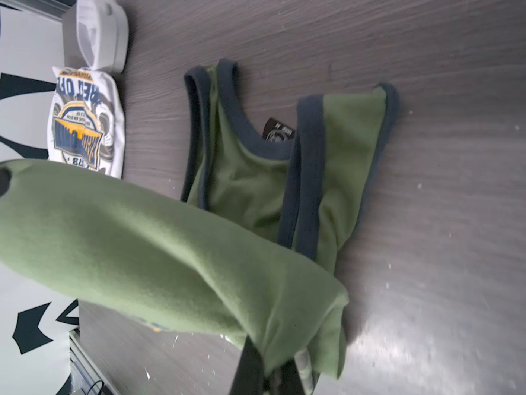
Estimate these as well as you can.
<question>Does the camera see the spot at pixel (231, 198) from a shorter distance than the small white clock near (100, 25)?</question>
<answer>Yes.</answer>
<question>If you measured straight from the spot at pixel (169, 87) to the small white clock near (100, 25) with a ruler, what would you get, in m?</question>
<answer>About 0.133 m.</answer>
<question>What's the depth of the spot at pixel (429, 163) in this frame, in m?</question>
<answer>About 0.159 m.</answer>
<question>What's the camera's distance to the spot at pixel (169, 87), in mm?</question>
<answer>About 331 mm.</answer>
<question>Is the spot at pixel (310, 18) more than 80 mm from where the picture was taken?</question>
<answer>Yes.</answer>
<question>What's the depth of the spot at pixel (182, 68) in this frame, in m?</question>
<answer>About 0.310 m.</answer>
